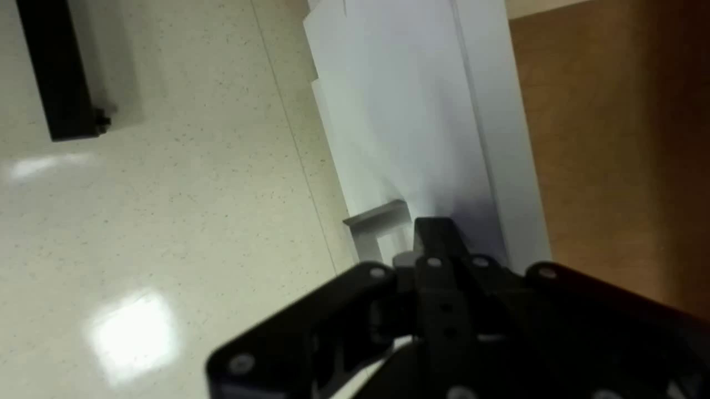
> What's the camera's distance to point [450, 259] in mm? Format: JSON
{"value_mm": 133}
> What's the range from the camera to point [19, 270] in mm? Format: JSON
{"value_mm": 746}
> Need depth of point [313, 122] from the camera. [mm] Format: JSON
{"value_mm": 937}
> Is point [434, 224] more in the foreground than point [359, 282]? Format: JSON
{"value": false}
> distance from point [19, 270] to point [313, 122] in mm? Format: JSON
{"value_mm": 631}
> For this image, determine the depth of point [2, 231]. [mm] Format: JSON
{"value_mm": 730}
> How far away from the viewer does point [121, 359] sit in mm? Format: JSON
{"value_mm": 826}
